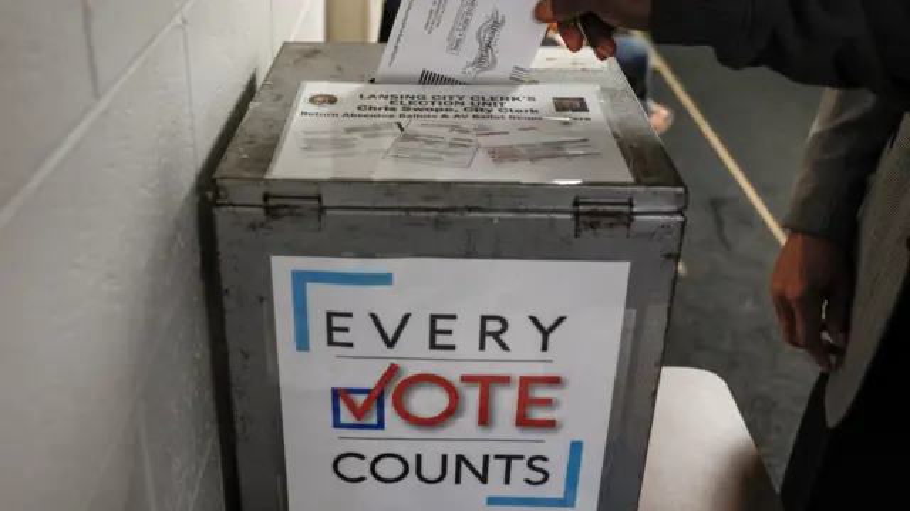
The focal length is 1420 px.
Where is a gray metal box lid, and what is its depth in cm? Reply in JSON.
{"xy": [441, 192], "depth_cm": 107.2}
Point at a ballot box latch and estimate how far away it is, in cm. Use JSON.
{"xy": [602, 215], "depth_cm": 107.7}
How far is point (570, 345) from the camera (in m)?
1.13
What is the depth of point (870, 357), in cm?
130.6
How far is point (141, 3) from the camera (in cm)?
98.4
